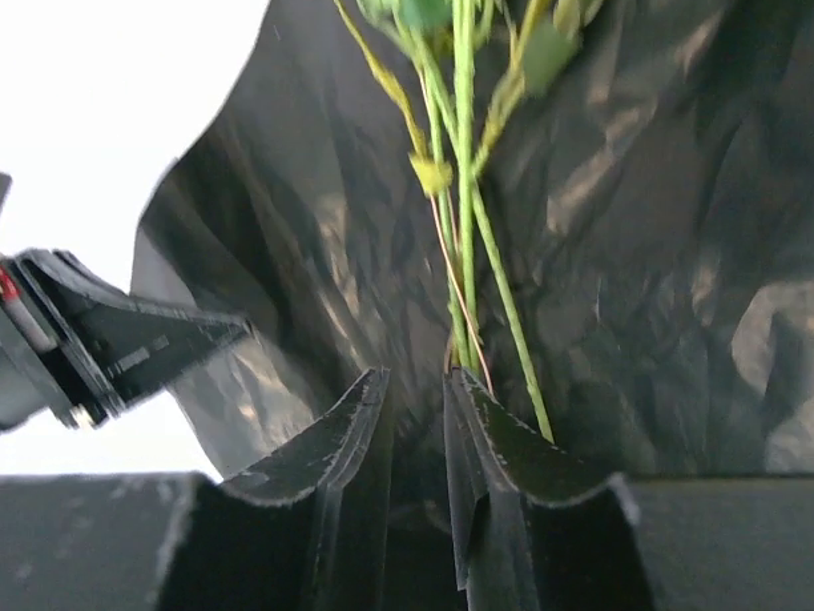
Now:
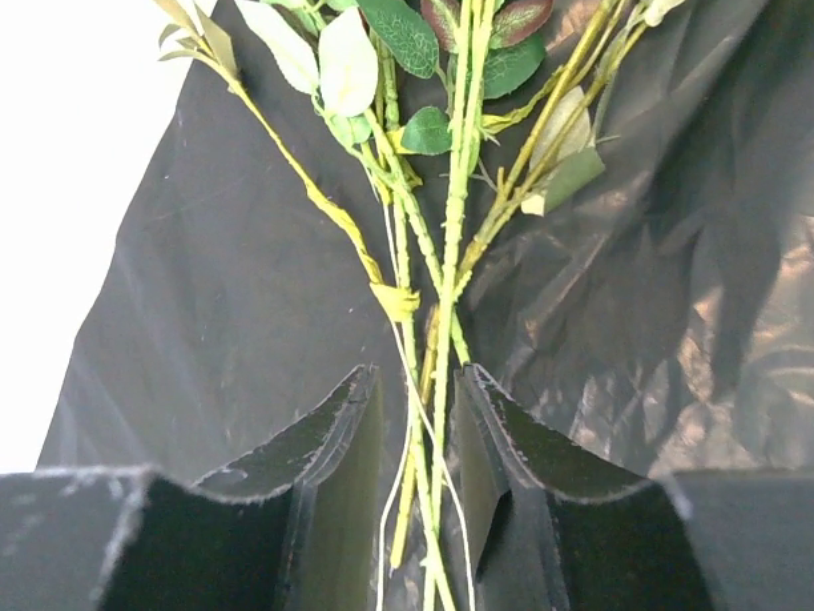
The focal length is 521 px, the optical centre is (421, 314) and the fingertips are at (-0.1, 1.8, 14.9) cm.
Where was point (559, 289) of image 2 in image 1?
[591, 174]
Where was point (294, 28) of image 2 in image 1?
out of view
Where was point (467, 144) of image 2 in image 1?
[466, 10]
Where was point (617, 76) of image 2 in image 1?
out of view
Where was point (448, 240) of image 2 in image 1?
[460, 120]
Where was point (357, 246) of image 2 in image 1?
[406, 115]
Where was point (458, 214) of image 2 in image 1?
[465, 93]
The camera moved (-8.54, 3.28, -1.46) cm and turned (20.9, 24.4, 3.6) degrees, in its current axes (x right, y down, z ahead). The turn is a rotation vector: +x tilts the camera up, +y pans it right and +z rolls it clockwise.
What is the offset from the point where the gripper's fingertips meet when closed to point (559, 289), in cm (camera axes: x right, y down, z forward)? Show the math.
In image 1: (591, 174)
Lens distortion: small
Corrected for the turn = (591, 174) rotated by (-20.9, -24.4, -3.6) degrees = (357, 369)
Shift in x = 357 - 559 = -202 px
Pixels from centre = 357 - 421 = -64 px
Depth = (focal length * move right - pixels from centre * move ahead) / shift = (521 * (-8.54) - (-64) * (-1.46)) / (-202) = (-4449.34 - 93.44) / (-202) = -4542.78 / (-202) = 22.5 cm
Right of the camera = (x - centre x) * depth / focal length = (559 - 421) * 22.5 / 521 = 6.0 cm
Down from the camera = (y - centre y) * depth / focal length = (289 - 314) * 22.5 / 521 = -1.1 cm
From the fingertips = (right, down, depth) - fingertips = (6.0, -1.1, 22.5) - (-0.1, 1.8, 14.9) = (6.1, -2.9, 7.6) cm
Is that point where the fingertips would close? no
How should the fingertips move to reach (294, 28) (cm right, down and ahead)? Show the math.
In image 1: out of view, so can't triangulate
Estimated depth ≈ 22.9 cm
Right of the camera ≈ -5.7 cm
Down from the camera ≈ -12.7 cm
From the fingertips = (right, down, depth) - fingertips = (-5.7, -12.7, 22.9) - (-0.1, 1.8, 14.9) = (-5.6, -14.5, 8.0) cm
Is that point where the fingertips would close? no
